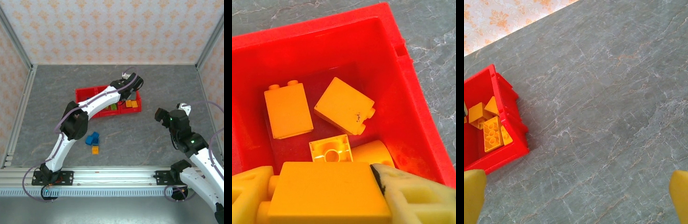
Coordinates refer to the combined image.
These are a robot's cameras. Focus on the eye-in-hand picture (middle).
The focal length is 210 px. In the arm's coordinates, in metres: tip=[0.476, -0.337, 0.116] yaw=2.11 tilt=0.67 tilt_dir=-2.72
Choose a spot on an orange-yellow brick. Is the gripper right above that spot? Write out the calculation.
Orange-yellow brick: at (328, 195)
Going straight down, the gripper lands at: (323, 175)
Offset right in the image ≈ -0.001 m
Offset up in the image ≈ -0.003 m
Image right, in the arm's axes = (cos(yaw), sin(yaw)) = (cos(2.11), sin(2.11)) = (-0.513, 0.858)
Image up, in the arm's axes = (-sin(yaw), cos(yaw)) = (-0.858, -0.513)
Move = offset right * image right + offset up * image up = -0.001 * (-0.513, 0.858) + (-0.003) * (-0.858, -0.513) = (0.003, 0.001) m
Goal = tip + move = (0.476, -0.337) + (0.003, 0.001) = (0.479, -0.336) m
Distance to move = sqrt(0.003^2 + 0.001^2) = 0.003 m
Lined up (within 0.02 m)? 0.003 < 0.02, so yes
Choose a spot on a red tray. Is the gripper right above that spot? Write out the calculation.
Red tray: at (297, 31)
Going straight down, the gripper lands at: (323, 175)
Offset right in the image ≈ -0.014 m
Offset up in the image ≈ 0.082 m
Image right, in the arm's axes = (cos(yaw), sin(yaw)) = (cos(2.11), sin(2.11)) = (-0.513, 0.858)
Image up, in the arm's axes = (-sin(yaw), cos(yaw)) = (-0.858, -0.513)
Move = offset right * image right + offset up * image up = -0.014 * (-0.513, 0.858) + 0.082 * (-0.858, -0.513) = (-0.063, -0.054) m
Goal = tip + move = (0.476, -0.337) + (-0.063, -0.054) = (0.413, -0.391) m
Distance to move = sqrt((-0.063)^2 + (-0.054)^2) = 0.083 m
Lined up (within 0.02 m)? 0.083 >= 0.02, so no
